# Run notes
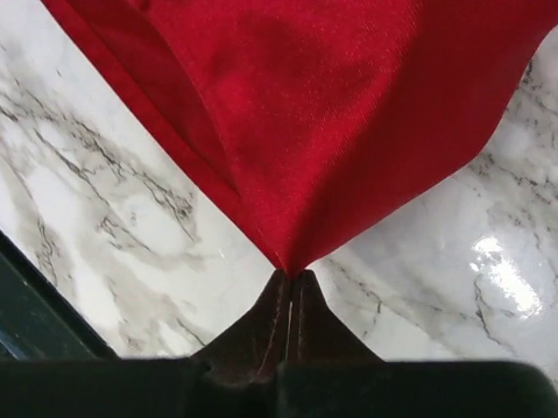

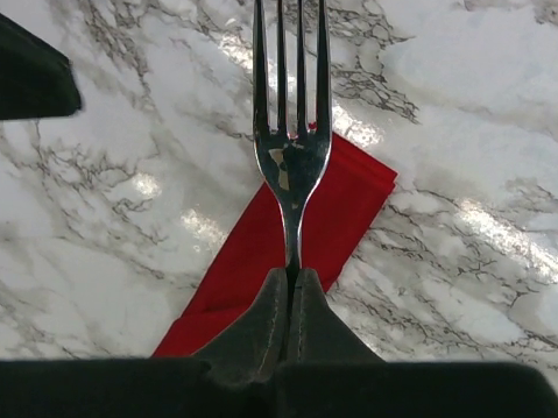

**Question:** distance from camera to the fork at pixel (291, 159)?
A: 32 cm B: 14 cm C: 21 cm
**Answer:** B

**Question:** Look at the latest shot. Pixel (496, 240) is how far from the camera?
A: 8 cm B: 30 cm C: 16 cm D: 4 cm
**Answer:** B

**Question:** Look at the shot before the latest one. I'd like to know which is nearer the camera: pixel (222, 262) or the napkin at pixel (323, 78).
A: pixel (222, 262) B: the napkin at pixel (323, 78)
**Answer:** B

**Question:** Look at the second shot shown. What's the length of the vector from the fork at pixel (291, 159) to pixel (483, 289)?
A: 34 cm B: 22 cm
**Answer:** B

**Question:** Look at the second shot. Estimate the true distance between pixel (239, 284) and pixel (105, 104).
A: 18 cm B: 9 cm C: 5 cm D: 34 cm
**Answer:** A

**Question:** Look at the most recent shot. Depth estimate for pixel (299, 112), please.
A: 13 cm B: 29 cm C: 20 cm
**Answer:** A

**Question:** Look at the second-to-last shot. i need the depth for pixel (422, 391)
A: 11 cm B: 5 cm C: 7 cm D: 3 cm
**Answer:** D

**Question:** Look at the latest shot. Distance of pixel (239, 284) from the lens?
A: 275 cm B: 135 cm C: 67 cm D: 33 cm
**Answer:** D

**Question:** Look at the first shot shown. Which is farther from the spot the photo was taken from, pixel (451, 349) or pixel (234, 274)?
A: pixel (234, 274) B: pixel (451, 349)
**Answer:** A

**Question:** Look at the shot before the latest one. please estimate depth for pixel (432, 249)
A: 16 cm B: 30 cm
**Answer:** A

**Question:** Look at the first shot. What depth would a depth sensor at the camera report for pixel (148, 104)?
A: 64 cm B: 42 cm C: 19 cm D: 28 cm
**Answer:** C

